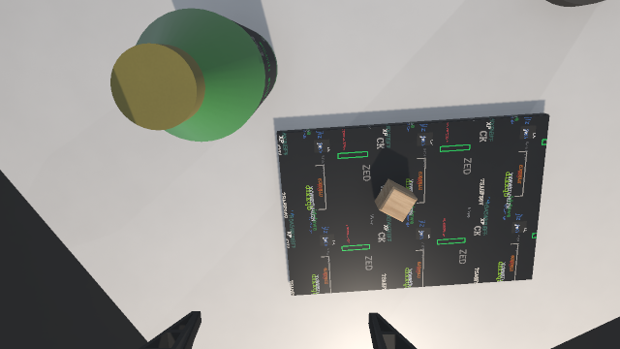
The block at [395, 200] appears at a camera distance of 0.334m.
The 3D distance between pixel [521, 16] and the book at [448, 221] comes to 0.181m.
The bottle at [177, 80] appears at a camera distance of 0.141m.
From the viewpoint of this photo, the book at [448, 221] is 0.367m away.
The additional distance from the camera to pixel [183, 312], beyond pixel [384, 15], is 0.075m.
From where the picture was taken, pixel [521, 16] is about 0.326m away.
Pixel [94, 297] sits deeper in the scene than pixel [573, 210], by 1.027m.
